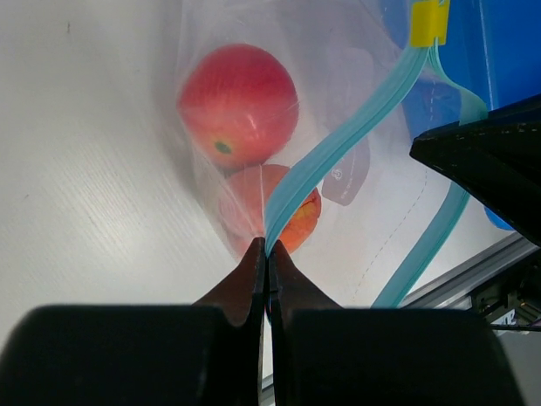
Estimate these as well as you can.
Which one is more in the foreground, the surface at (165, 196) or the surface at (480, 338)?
the surface at (480, 338)

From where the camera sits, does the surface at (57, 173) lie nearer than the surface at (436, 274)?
yes

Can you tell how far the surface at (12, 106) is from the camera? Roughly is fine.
around 25 cm

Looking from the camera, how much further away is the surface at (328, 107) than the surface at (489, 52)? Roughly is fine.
around 11 cm

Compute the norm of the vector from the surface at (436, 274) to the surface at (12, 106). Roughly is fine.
around 48 cm

